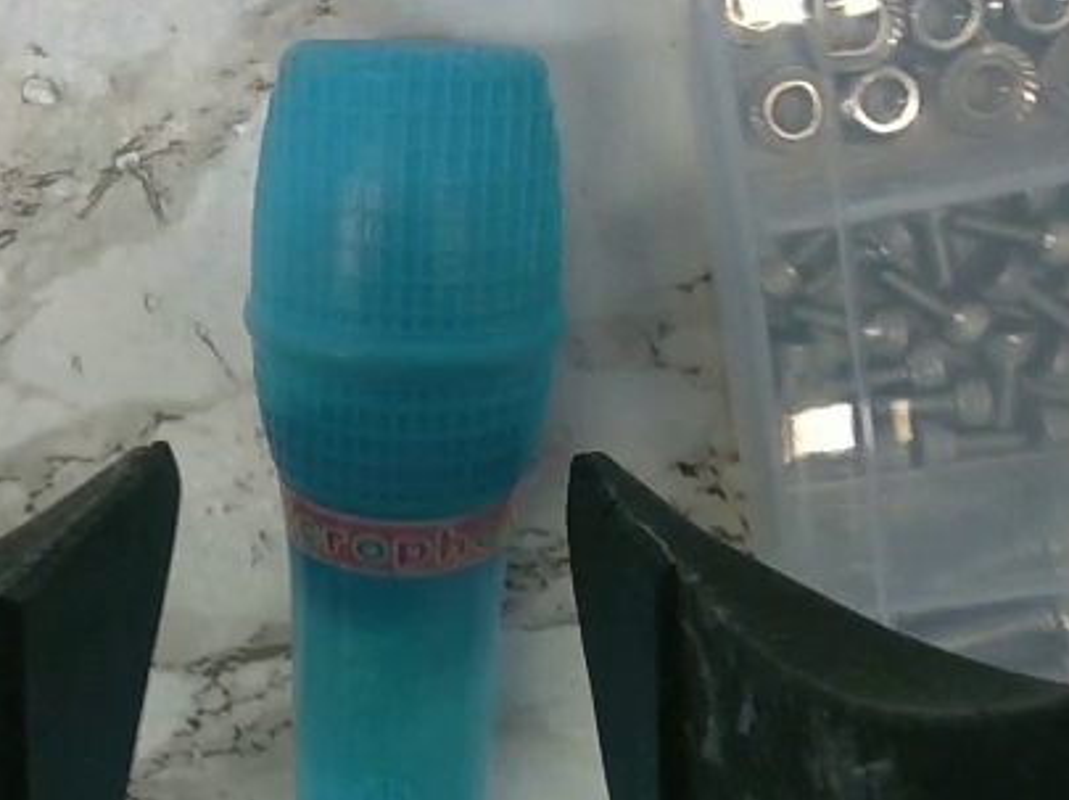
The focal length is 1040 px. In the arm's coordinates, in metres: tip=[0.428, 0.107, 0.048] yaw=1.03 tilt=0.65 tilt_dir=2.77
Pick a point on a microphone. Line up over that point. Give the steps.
Microphone: pixel (397, 468)
Spot straight below the gripper: (368, 478)
Gap right in the image ≈ 0.007 m
Gap up in the image ≈ 0.006 m
Image right, in the arm's axes = (cos(yaw), sin(yaw)) = (cos(1.03), sin(1.03)) = (0.515, 0.857)
Image up, in the arm's axes = (-sin(yaw), cos(yaw)) = (-0.857, 0.515)
Move = gap right × image right + gap up × image up = 0.007 × (0.515, 0.857) + 0.006 × (-0.857, 0.515) = (-0.002, 0.009) m
Target = tip + move = (0.428, 0.107) + (-0.002, 0.009) = (0.426, 0.116) m
Distance to move = √((-0.002)² + 0.009²) = 0.009 m
Lined up to begin with (within 0.02 m)? 0.009 < 0.02, so yes
